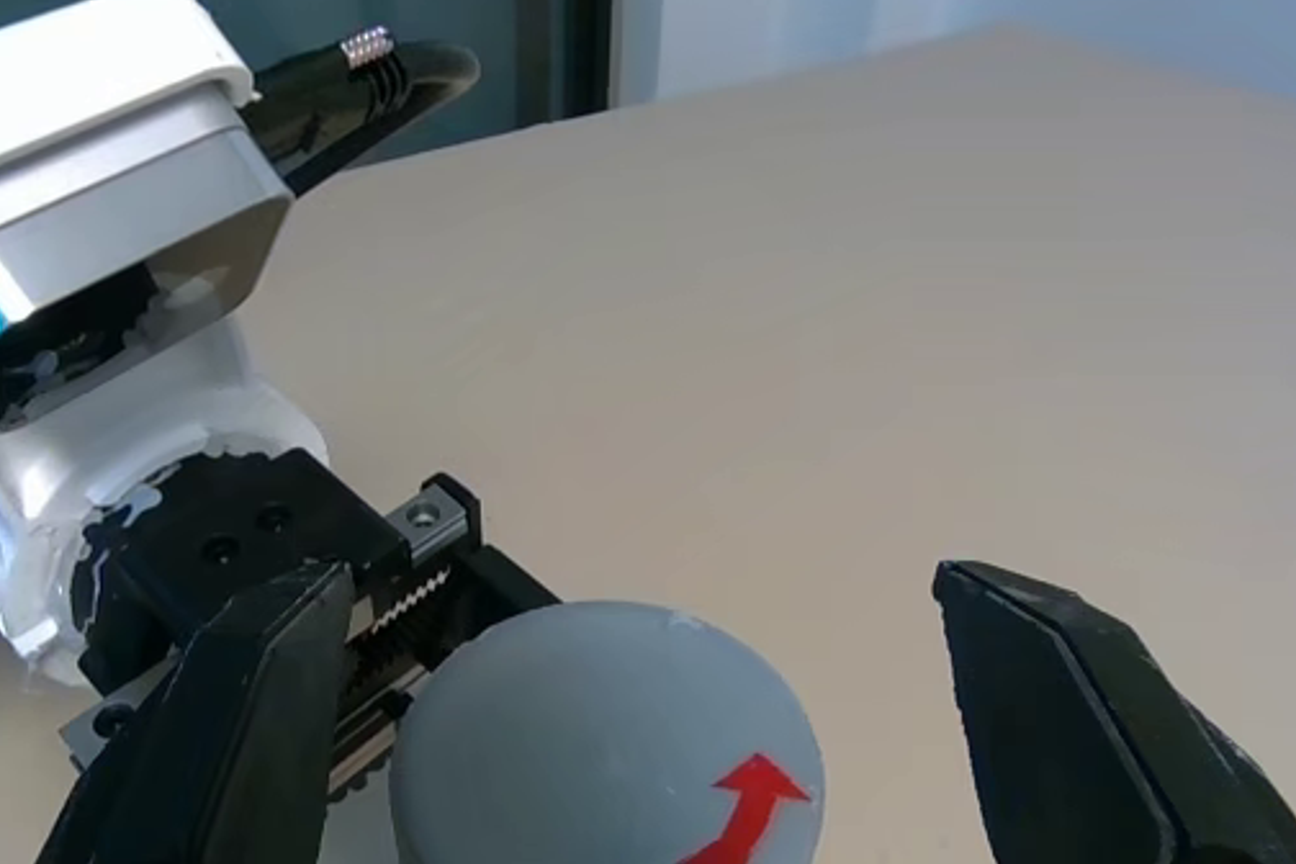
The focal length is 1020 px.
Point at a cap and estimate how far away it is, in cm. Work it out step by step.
Location: (610, 813)
Edges: (395, 753), (813, 851)
Size in the image = √((813 - 395)² + (851 - 753)²) = 429 px
True size ≈ 5.1 cm
Distance from the camera = focal length · true size / size in the image = 1020 · 5.1 / 429 = 12.1 cm
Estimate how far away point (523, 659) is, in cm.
13.6
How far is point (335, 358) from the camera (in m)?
0.574
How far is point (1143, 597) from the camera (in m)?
0.422
